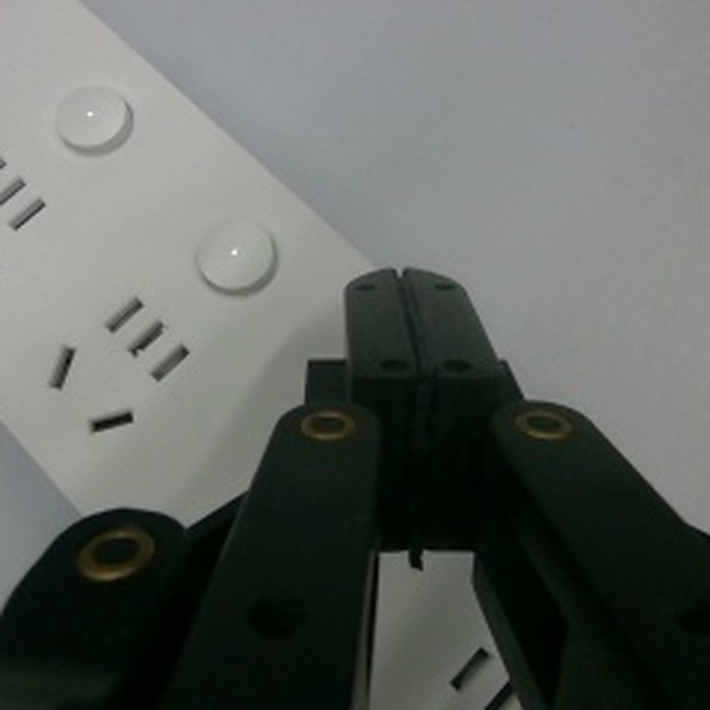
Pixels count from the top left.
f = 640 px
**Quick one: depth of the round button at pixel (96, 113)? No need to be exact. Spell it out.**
Thirteen centimetres

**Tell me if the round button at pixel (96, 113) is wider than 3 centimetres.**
No

